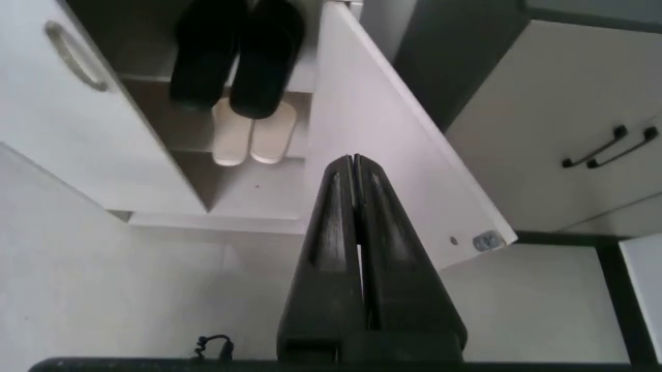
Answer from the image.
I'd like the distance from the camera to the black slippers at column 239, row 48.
Somewhere near 54.7cm.
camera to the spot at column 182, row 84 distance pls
Roughly 52.3cm.
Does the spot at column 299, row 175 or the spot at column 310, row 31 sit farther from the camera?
The spot at column 299, row 175, it's more distant.
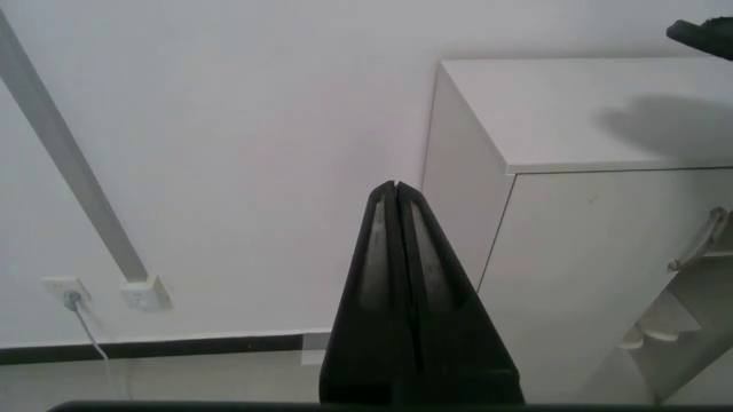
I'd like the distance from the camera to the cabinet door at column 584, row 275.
Somewhere near 41.0cm.
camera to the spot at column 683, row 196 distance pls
Roughly 34.6cm.
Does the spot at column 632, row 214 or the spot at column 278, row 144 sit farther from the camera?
The spot at column 278, row 144, it's more distant.
